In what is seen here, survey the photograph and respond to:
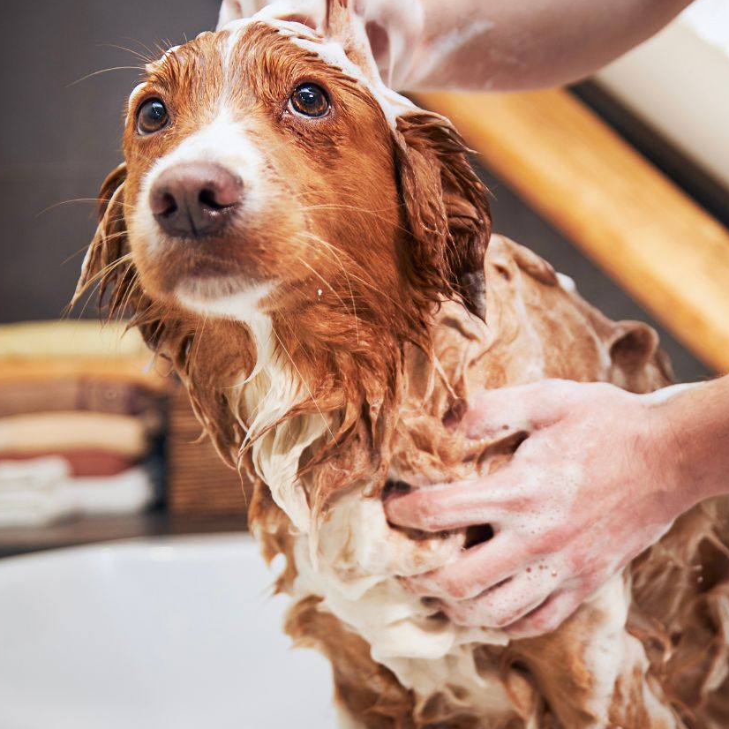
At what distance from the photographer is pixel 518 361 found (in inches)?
24.6

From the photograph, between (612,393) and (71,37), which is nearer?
(612,393)

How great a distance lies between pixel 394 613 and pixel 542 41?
465 mm

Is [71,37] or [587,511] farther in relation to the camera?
[71,37]

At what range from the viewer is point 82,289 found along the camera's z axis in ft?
1.98

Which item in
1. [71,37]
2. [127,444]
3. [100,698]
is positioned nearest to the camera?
[71,37]

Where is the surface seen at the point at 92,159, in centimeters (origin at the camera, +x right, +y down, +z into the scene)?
(-29, -22, 105)

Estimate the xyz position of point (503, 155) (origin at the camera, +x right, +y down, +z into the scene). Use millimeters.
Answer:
(131, -197, 907)

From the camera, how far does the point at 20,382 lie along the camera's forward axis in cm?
184

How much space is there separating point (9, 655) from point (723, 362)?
2.56 feet

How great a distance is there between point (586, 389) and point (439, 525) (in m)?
0.13

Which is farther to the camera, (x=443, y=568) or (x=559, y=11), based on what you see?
(x=559, y=11)

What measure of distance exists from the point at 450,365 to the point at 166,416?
129 cm

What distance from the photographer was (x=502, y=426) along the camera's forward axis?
59 cm

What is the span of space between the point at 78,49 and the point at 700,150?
59 cm

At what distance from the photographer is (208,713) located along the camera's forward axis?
3.95 ft

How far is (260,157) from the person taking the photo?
0.47 meters

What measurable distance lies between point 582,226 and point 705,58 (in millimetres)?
197

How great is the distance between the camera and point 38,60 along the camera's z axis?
117 cm

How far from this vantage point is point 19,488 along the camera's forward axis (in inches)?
67.4

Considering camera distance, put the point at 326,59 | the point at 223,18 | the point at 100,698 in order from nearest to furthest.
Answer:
the point at 326,59 → the point at 223,18 → the point at 100,698

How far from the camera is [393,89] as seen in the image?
0.69 meters

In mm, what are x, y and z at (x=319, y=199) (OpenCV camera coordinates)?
(-23, -85, 495)
